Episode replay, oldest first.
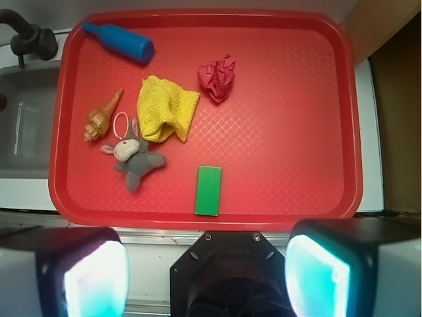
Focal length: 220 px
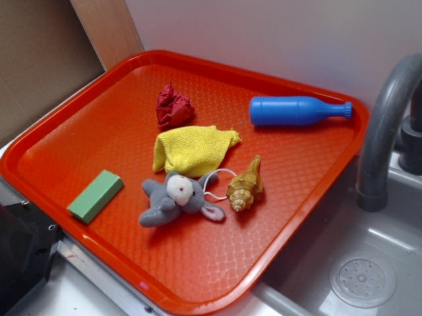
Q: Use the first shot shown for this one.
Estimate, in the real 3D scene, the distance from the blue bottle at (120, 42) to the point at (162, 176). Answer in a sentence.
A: My estimate is 0.194 m.
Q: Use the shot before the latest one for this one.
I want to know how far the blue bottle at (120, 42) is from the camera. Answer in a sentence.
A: That's 0.291 m.
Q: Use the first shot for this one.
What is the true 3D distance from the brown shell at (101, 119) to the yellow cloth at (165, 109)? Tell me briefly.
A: Looks like 0.091 m.
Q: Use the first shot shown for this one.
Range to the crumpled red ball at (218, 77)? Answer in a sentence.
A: The depth is 0.270 m.
